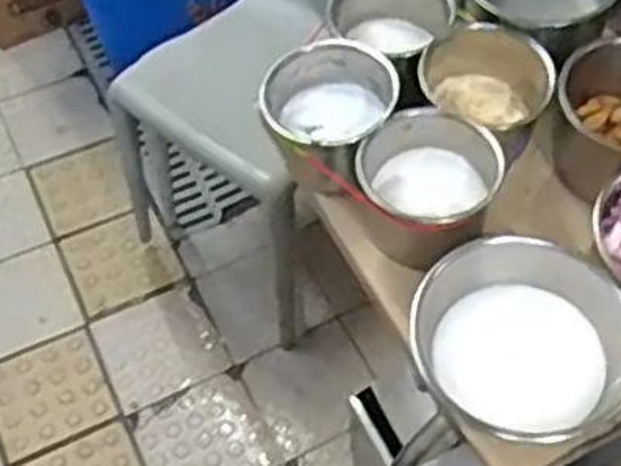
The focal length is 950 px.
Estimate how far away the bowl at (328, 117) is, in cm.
87.2
